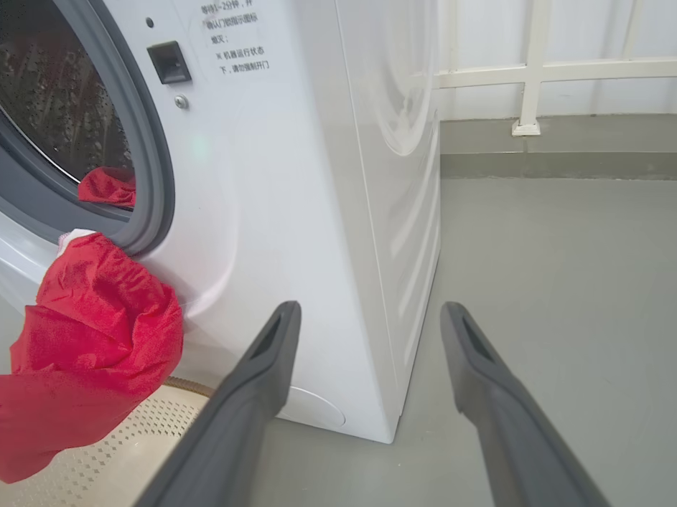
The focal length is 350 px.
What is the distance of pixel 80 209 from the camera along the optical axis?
1.320ft

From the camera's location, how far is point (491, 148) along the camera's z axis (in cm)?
83.3

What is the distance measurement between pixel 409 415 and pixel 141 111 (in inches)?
17.18

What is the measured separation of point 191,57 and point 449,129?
2.887 feet

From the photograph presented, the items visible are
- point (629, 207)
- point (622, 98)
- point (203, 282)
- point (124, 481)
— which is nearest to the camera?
point (203, 282)

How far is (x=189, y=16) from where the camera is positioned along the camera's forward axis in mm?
164

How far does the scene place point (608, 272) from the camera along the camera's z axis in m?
0.561

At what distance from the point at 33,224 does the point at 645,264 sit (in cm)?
85.9

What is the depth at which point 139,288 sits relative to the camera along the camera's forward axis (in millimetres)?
333

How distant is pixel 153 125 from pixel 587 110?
3.437ft

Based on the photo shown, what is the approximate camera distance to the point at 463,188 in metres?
0.849

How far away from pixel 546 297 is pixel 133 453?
663 mm

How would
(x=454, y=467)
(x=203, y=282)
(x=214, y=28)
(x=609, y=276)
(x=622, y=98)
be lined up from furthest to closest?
1. (x=622, y=98)
2. (x=609, y=276)
3. (x=454, y=467)
4. (x=203, y=282)
5. (x=214, y=28)

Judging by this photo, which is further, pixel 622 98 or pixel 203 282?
pixel 622 98

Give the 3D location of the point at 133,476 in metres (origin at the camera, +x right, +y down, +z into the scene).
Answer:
(-0.273, 0.297, 0.470)

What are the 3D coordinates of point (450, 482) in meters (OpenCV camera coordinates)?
(0.126, 0.258, 0.385)

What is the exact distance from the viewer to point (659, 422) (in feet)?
1.238

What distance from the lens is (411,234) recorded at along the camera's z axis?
40.3 cm

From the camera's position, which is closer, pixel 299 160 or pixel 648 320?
pixel 299 160

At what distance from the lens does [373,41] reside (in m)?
0.230

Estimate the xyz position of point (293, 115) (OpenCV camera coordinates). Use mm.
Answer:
(-22, -69, 178)

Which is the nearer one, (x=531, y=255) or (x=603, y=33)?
(x=531, y=255)

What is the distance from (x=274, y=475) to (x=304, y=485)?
0.041 m
